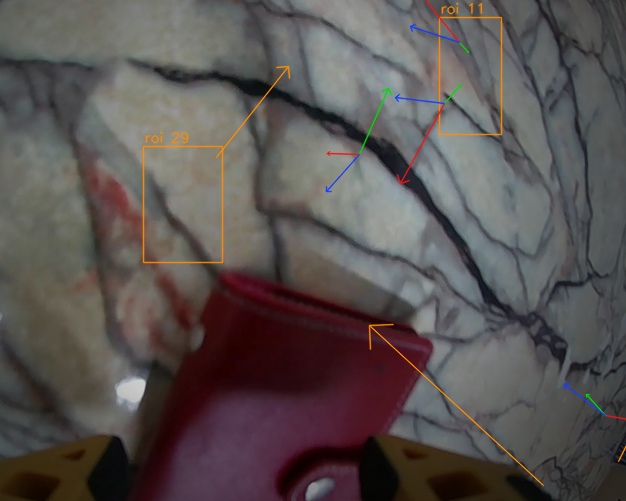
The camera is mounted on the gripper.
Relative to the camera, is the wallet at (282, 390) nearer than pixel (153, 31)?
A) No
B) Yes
A
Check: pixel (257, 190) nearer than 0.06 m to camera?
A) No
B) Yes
A
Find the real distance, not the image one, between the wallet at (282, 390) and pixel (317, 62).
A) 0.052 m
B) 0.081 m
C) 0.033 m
B
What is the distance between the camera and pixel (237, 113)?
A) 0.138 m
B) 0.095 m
B
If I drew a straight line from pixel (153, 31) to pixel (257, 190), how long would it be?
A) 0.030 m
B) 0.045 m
B
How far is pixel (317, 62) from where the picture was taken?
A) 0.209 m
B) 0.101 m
B
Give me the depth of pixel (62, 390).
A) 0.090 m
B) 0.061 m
A
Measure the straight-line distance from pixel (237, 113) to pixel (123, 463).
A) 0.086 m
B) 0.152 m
A
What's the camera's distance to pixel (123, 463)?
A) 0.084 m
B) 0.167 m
A
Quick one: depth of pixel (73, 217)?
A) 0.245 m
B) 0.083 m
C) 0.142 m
B
